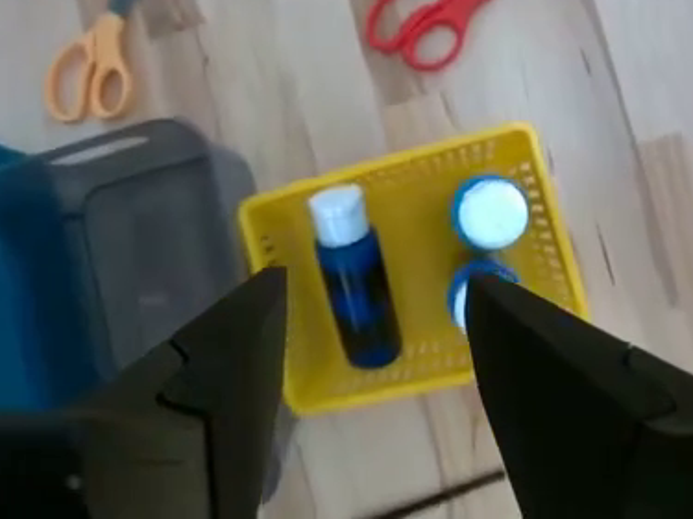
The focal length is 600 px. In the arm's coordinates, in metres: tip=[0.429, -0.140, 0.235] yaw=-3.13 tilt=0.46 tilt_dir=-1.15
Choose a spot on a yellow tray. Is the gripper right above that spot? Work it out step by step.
Yellow tray: at (414, 377)
Where the gripper would land: (422, 246)
Offset right in the picture ~ -0.003 m
Offset up in the picture ~ -0.064 m
Picture right, in the arm's axes = (cos(yaw), sin(yaw)) = (cos(-3.13), sin(-3.13)) = (-1.000, -0.012)
Picture up, in the arm's axes = (-sin(yaw), cos(yaw)) = (0.012, -1.000)
Move = offset right * picture right + offset up * picture up = -0.003 * (-1.000, -0.012) + (-0.064) * (0.012, -1.000) = (0.002, 0.064) m
New position = tip + move = (0.429, -0.140) + (0.002, 0.064) = (0.431, -0.076) m
Distance to move = sqrt(0.002**2 + 0.064**2) = 0.064 m
Lined up (within 0.02 m)? 0.064 >= 0.02, so no
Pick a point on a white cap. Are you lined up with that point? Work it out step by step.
White cap: at (335, 204)
Where the gripper would land: (422, 246)
Offset right in the picture ~ -0.040 m
Offset up in the picture ~ 0.022 m
Picture right, in the arm's axes = (cos(yaw), sin(yaw)) = (cos(-3.13), sin(-3.13)) = (-1.000, -0.012)
Picture up, in the arm's axes = (-sin(yaw), cos(yaw)) = (0.012, -1.000)
Move = offset right * picture right + offset up * picture up = -0.040 * (-1.000, -0.012) + 0.022 * (0.012, -1.000) = (0.040, -0.022) m
New position = tip + move = (0.429, -0.140) + (0.040, -0.022) = (0.469, -0.162) m
Distance to move = sqrt(0.040**2 + (-0.022)**2) = 0.046 m
Lined up (within 0.02 m)? 0.046 >= 0.02, so no
